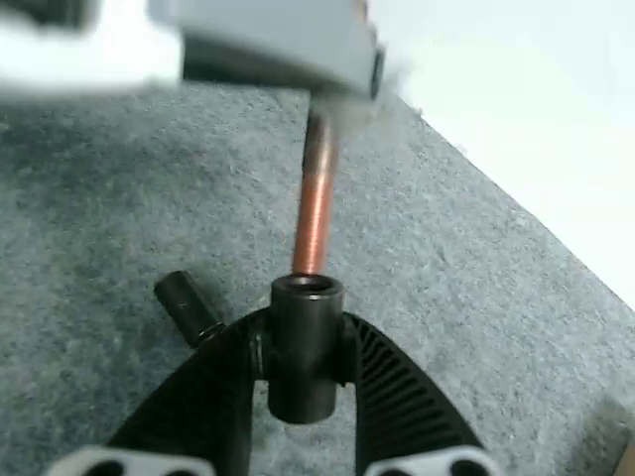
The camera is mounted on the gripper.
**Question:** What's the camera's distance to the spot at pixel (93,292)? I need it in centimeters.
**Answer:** I'd estimate 20 centimeters.

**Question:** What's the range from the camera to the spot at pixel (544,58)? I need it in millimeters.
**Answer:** Depth: 410 millimeters.

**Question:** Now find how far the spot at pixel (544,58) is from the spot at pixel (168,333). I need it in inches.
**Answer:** Somewhere around 16 inches.

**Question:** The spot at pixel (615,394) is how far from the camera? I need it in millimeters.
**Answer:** Approximately 326 millimeters.

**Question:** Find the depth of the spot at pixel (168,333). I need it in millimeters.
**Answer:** About 205 millimeters.

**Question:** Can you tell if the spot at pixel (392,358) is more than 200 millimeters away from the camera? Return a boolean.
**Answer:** False

